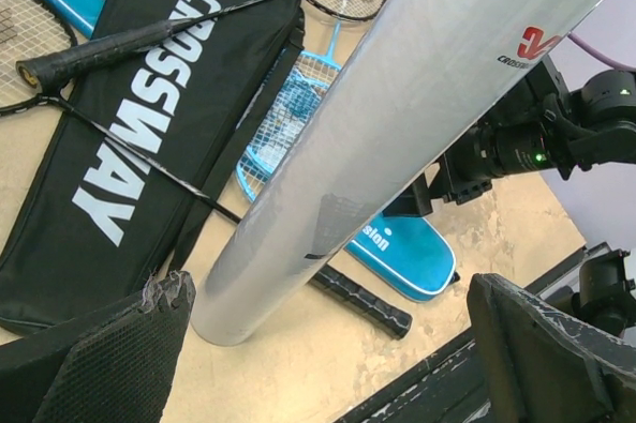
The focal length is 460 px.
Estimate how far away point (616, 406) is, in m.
0.074
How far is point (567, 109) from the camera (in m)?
0.399
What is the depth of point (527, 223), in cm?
75.1
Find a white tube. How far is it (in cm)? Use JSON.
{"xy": [450, 45], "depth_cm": 16.3}
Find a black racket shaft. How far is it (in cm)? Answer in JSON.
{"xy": [382, 313], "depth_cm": 48.1}
